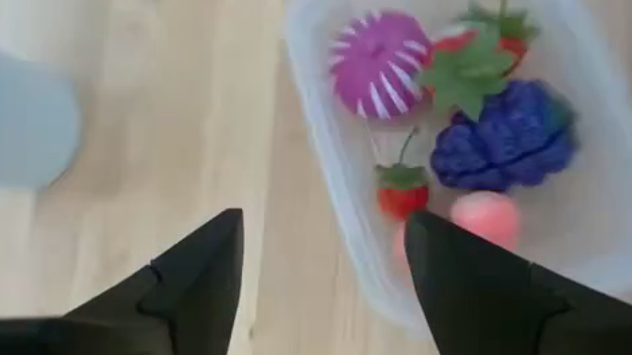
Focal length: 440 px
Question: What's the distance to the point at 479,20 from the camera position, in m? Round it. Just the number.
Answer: 0.22

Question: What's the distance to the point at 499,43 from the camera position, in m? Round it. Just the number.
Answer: 0.20

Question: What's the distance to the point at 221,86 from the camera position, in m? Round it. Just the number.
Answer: 0.28

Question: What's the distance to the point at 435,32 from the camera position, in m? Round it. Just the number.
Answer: 0.24

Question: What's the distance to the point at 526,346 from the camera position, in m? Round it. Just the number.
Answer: 0.06

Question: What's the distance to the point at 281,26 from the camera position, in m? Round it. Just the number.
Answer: 0.27

